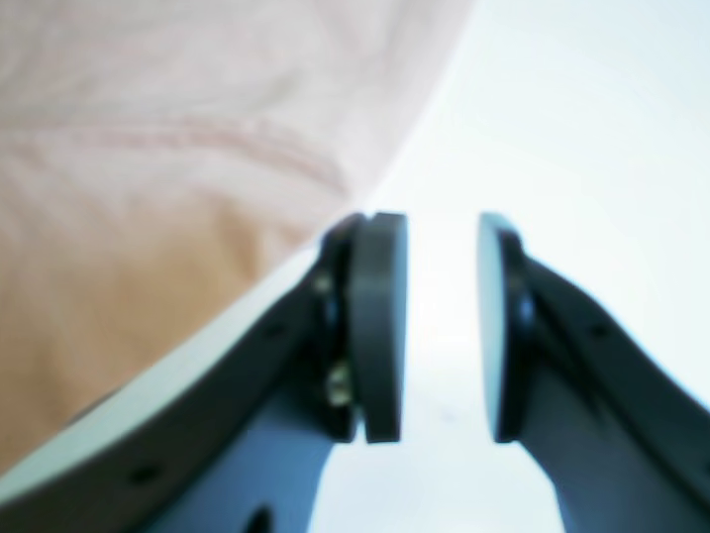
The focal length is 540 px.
Camera distance of the spot at pixel 269,159 (centimeters)? A rough figure will do.
Answer:
About 22 cm from the camera.
Could you estimate how much farther the spot at pixel 112,332 is from the camera than the spot at pixel 533,388 (centimeters)? A rough figure will do.
Answer:
Around 12 cm deeper.
I'm wondering how far the spot at pixel 482,479 is from the spot at pixel 112,332. [centimeters] A rough figure will do.
Answer:
14 cm or so.
